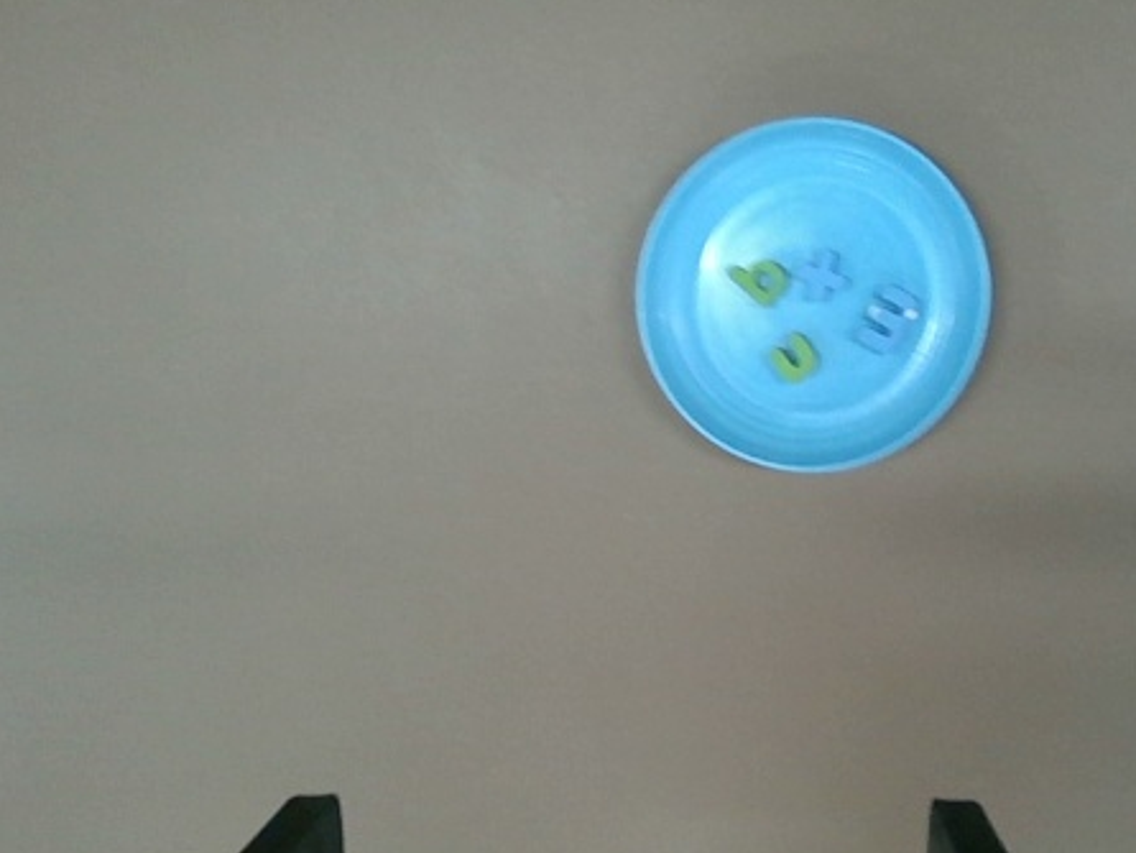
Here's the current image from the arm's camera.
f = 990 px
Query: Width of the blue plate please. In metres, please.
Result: 0.200
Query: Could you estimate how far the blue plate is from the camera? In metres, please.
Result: 0.579
